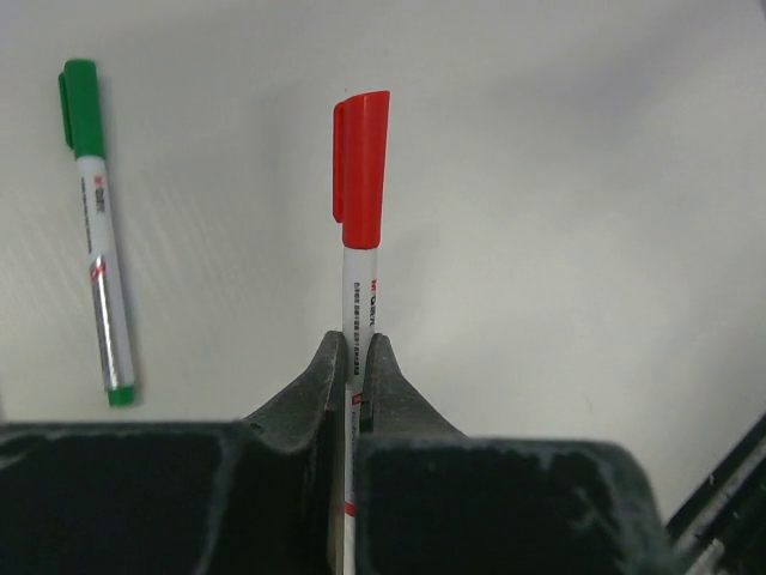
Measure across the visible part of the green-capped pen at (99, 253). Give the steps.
Real span: about 14.0 cm
Opposite edges: (75, 59), (119, 405)
Apparent span = sqrt((119 - 75)^2 + (405 - 59)^2) = 349 px
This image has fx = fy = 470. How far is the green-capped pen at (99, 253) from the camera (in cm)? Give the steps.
Depth = focal length * real span / apparent span = 470 * 14.0 / 349 = 18.9 cm
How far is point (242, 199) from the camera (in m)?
0.22
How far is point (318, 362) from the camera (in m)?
0.12
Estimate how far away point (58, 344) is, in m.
0.18
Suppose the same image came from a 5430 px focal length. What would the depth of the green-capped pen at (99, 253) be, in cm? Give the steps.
Depth = focal length * real span / apparent span = 5430 * 14.0 / 349 = 217.8 cm
